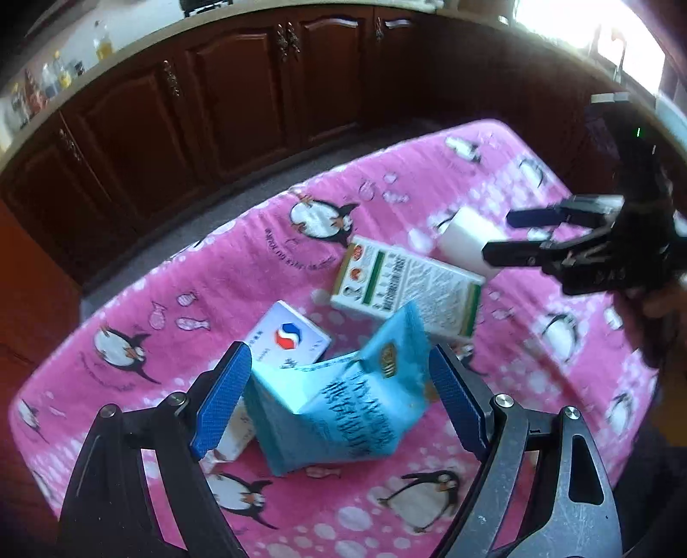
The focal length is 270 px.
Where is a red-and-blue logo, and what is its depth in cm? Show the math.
Pixel: (287, 336)
Edge pixels: (279, 346), (297, 327)
Size in the image = sqrt((297 - 279)^2 + (346 - 327)^2) = 26 px
Actual size: about 1.7 cm
Distance = focal length * actual size / size in the image = 270 * 1.7 / 26 = 17.7 cm
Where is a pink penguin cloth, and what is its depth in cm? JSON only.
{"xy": [549, 349], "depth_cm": 17.6}
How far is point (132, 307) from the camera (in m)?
0.152
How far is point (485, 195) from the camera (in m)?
0.249
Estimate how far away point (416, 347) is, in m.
0.143
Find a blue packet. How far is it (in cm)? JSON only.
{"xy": [349, 407], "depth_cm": 11.8}
